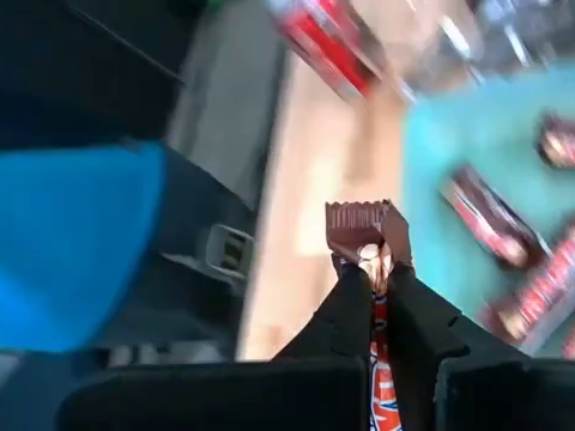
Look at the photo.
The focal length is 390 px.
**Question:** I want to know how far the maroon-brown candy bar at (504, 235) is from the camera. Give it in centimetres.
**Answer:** 26.6 cm.

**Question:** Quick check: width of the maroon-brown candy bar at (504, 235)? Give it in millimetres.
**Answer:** 32 mm.

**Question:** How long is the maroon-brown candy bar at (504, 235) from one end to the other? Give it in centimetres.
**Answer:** 8.6 cm.

